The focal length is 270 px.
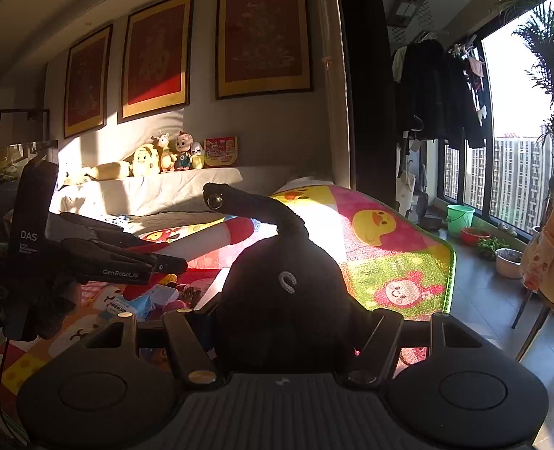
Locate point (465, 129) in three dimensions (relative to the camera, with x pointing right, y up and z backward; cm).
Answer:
(140.6, 72.9, -158.0)

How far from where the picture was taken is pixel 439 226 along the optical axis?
102.13 inches

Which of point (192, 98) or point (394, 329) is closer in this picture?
point (394, 329)

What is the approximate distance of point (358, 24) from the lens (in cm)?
114.3

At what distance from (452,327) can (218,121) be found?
1.959m

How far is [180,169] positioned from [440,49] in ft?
7.068

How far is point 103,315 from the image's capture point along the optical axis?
1.285 feet

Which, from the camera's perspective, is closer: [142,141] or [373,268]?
[373,268]

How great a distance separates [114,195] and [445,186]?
13.283 ft

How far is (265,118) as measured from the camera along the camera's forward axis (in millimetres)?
1746

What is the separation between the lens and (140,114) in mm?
1882

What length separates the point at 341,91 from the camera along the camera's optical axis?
1.183 meters

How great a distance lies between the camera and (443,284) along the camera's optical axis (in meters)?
0.445

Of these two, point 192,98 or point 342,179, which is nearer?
point 342,179

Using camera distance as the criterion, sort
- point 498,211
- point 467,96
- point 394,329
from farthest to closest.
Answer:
point 498,211 → point 467,96 → point 394,329

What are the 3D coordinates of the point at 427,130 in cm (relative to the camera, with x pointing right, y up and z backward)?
(107.4, 68.5, -164.8)

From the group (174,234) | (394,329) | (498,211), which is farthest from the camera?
(498,211)

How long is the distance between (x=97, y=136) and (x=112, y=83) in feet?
1.651

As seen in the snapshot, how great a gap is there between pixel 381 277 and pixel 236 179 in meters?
1.284

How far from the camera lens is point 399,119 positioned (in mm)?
1601

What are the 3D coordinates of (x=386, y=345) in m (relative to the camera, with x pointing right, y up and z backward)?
(0.030, -0.033, -0.065)

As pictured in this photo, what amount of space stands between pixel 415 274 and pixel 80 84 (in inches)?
119.08

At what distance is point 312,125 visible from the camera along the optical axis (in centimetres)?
170.0
